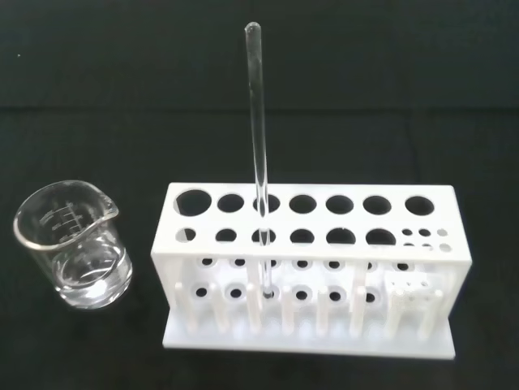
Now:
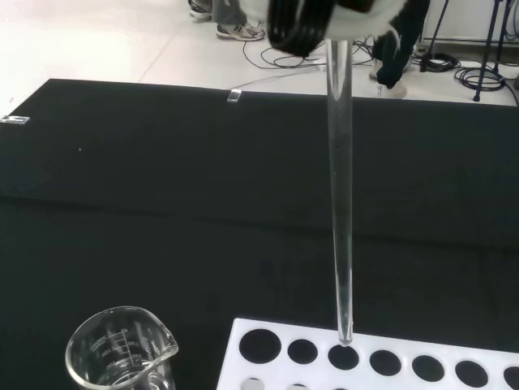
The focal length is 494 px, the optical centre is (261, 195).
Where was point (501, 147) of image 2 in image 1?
[436, 16]
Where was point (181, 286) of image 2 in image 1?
[129, 171]
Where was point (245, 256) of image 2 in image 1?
[188, 140]
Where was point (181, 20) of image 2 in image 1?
out of view
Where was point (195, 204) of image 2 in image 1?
[137, 97]
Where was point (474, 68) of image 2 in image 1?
out of view
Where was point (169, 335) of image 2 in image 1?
[109, 201]
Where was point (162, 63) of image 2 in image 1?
out of view
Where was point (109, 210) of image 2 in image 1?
[53, 109]
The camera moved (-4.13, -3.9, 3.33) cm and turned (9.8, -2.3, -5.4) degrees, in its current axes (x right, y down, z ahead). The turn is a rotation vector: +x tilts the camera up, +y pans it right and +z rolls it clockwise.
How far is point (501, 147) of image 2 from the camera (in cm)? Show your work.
Match in image 1: (436, 16)
Lens distortion: small
With the camera's turn undone = (436, 16) rotated by (-9.8, 2.3, 5.4) degrees = (462, 122)
Disparity in x = 462 - 501 = -39 px
Pixels from centre = 462 - 261 = 201 px
Depth = (focal length · move right - pixels from centre · move ahead) / disparity = (494 · (-4.13) - 201 · 3.33) / (-39) = (-2040.22 - 669.33) / (-39) = -2709.55 / (-39) = 69.5 cm
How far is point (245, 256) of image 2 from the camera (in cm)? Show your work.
Match in image 1: (188, 140)
Lens distortion: small
With the camera's turn undone = (188, 140) rotated by (-9.8, 2.3, 5.4) degrees = (210, 219)
Disparity in y = 219 - 256 = -37 px
Pixels from centre = 219 - 195 = 24 px
Depth = (focal length · move down - pixels from centre · move ahead) / disparity = (494 · (-3.9) - 24 · 3.33) / (-37) = (-1926.6 - 79.92) / (-37) = -2006.52 / (-37) = 54.2 cm
